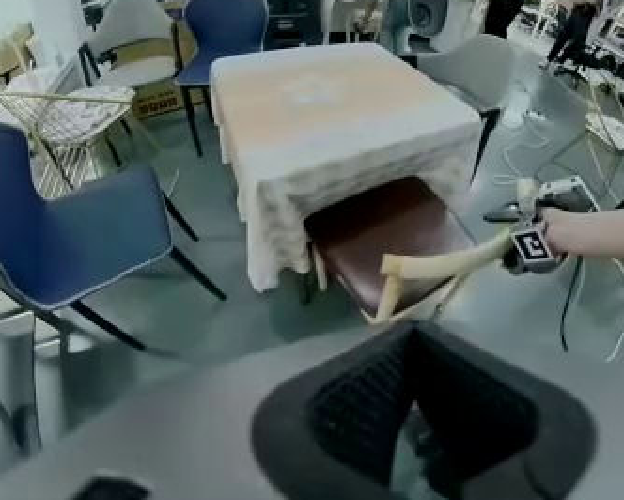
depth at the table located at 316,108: 63.3 cm
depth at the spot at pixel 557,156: 144.2 cm
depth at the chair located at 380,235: 66.1 cm
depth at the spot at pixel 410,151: 59.8 cm
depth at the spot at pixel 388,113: 61.6 cm
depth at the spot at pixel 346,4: 196.1 cm
